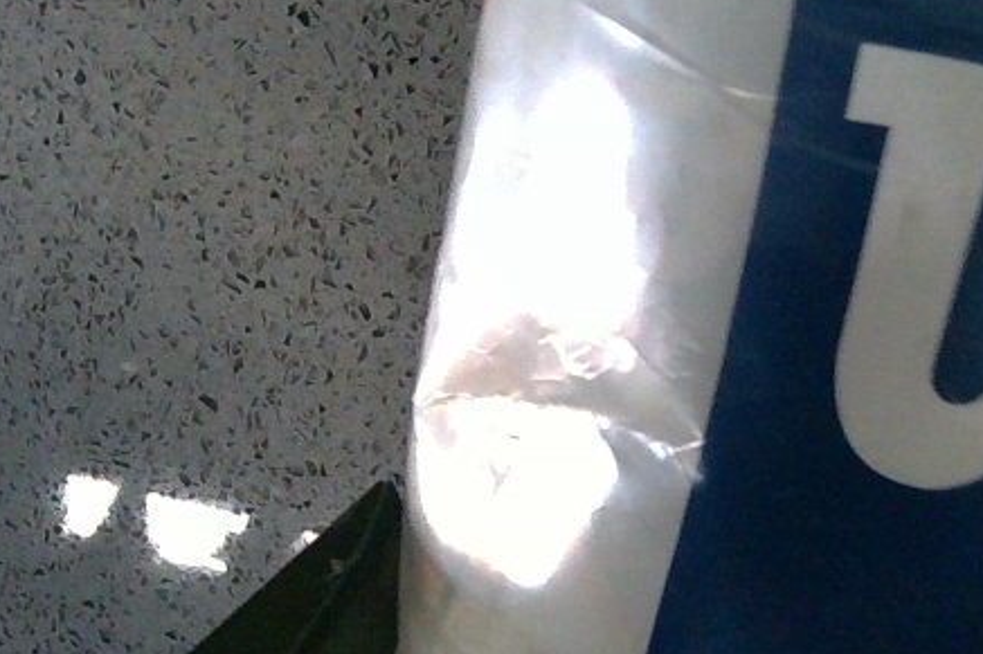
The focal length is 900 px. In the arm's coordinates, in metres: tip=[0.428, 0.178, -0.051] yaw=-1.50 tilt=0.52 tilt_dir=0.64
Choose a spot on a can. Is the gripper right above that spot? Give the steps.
Can: pixel (858, 46)
Going straight down, the gripper lands at: (662, 514)
Gap right in the picture ≈ 0.019 m
Gap up in the picture ≈ 0.045 m
Picture right, in the arm's axes = (cos(yaw), sin(yaw)) = (cos(-1.50), sin(-1.50)) = (0.071, -0.997)
Picture up, in the arm's axes = (-sin(yaw), cos(yaw)) = (0.997, 0.071)
Move = gap right × picture right + gap up × picture up = 0.019 × (0.071, -0.997) + 0.045 × (0.997, 0.071) = (0.046, -0.016) m
Goal = tip + move = (0.428, 0.178) + (0.046, -0.016) = (0.474, 0.162) m
Distance to move = √(0.046² + (-0.016)²) = 0.049 m
Lined up (within 0.02 m)? 0.049 ≥ 0.02, so no
